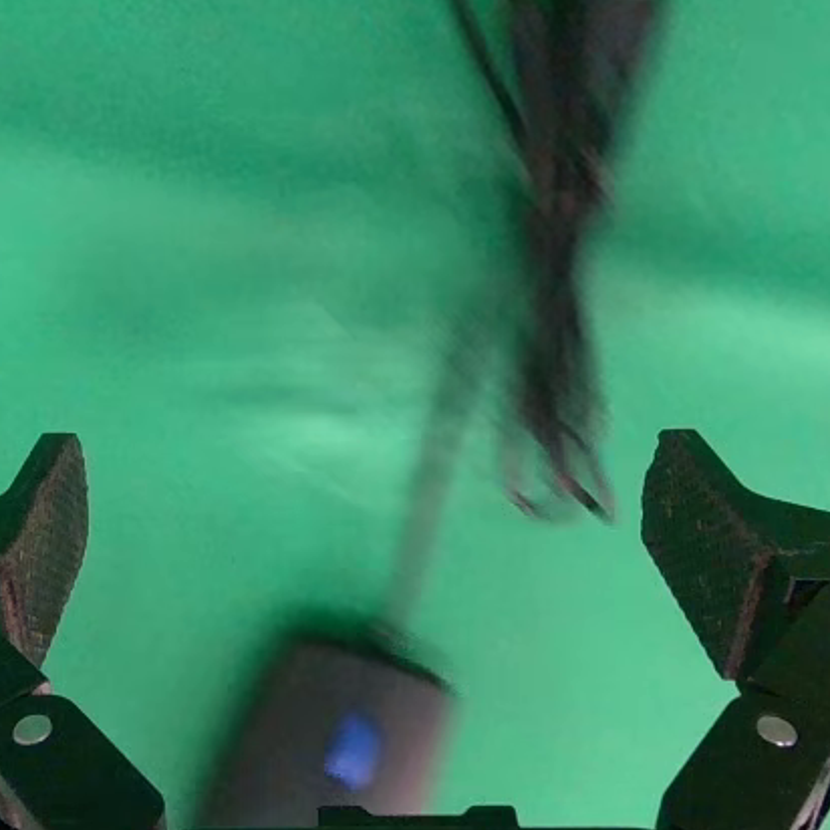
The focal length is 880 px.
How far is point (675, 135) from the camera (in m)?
0.212
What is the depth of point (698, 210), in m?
0.218
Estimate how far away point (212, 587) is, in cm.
22.5
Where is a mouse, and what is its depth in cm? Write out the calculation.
Pixel: (341, 730)
Endpoints: (236, 730), (446, 730)
Span in the image = 446 - 236 = 210 px
Physical span ≈ 5.8 cm
Depth = focal length × physical span / span in the image = 880 × 5.8 / 210 = 24.3 cm
